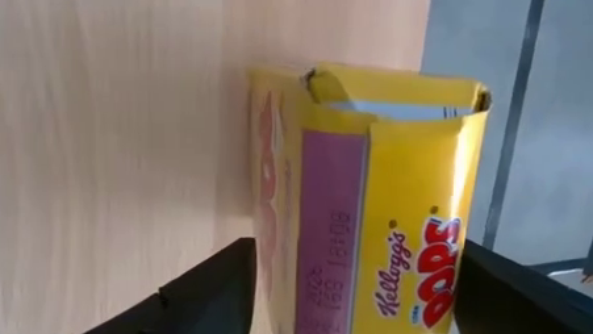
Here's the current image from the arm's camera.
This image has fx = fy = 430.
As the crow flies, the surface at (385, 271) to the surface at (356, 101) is 3.6 centimetres.
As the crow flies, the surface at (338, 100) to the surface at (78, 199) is 13.7 centimetres.
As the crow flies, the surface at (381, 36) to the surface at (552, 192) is 205.1 centimetres.
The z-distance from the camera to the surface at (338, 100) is 8.0 centimetres.
